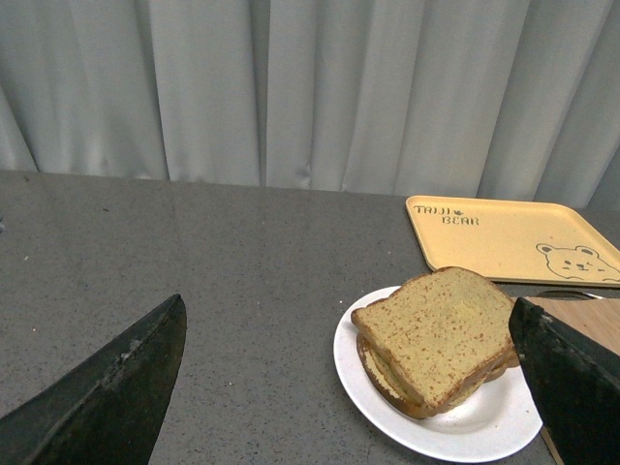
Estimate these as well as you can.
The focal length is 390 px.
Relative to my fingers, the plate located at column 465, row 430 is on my right.
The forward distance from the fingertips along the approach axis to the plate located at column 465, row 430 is 12.7 centimeters.
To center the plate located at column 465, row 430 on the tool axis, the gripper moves 12.6 centimeters to the right and 24.7 centimeters down.
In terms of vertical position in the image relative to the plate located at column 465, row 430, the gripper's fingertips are further up.
